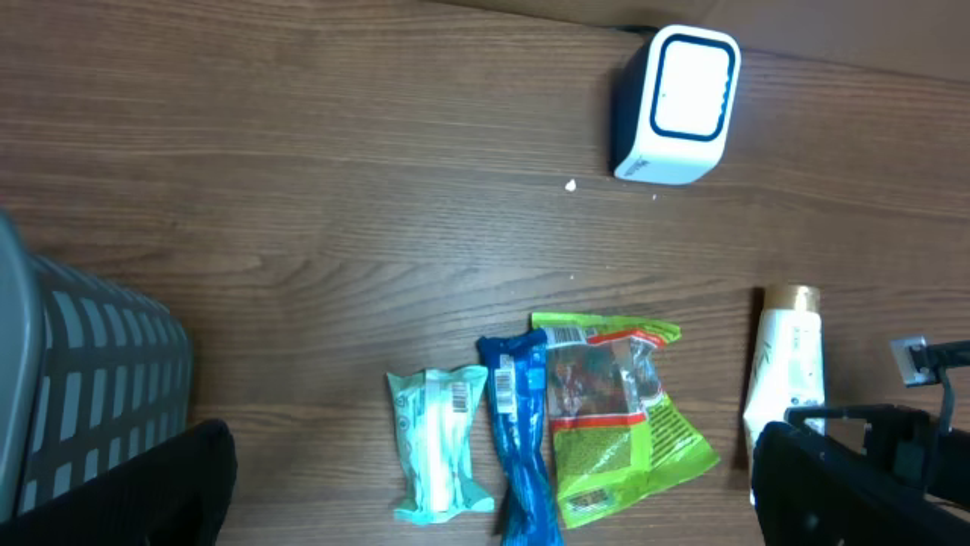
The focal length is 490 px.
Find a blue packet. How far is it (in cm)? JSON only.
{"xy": [513, 357], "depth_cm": 42.5}
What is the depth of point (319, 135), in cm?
43.6
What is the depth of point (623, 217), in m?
0.487
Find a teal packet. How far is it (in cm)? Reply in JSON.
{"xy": [435, 396], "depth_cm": 39.8}
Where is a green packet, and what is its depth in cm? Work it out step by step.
Location: (631, 449)
Opposite edges: (587, 314), (644, 498)
Size in pixels = √((644 − 587)² + (498 − 314)²) = 193 px
Physical size ≈ 16.4 cm
Depth = focal length × physical size ÷ size in pixels = 490 × 16.4 ÷ 193 = 41.6 cm
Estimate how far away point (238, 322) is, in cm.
40.7
